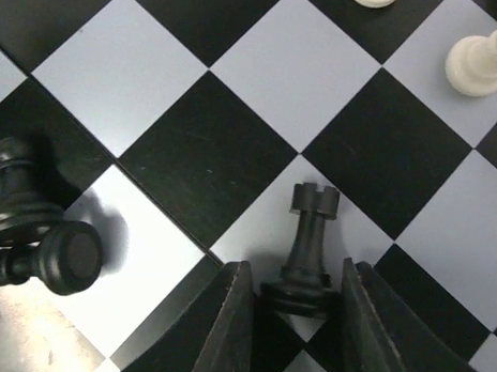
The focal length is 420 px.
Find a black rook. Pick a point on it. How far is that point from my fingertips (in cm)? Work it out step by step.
Where the fingertips would meet: pixel (296, 286), depth ≈ 9.5 cm
Black rook: pixel (305, 253), depth ≈ 9.1 cm
Ahead = object depth − fingertip depth = 9.1 − 9.5 = -0.4 cm
Right of the fingertips ≈ 0.2 cm
Down from the fingertips ≈ -0.9 cm
Distance = √(ahead² + right² + down²) = √((-0.4)² + 0.2² + (-0.9)²) = 1.0 cm
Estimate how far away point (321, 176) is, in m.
0.104
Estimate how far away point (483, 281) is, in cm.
10.1
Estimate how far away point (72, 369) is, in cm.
9.4
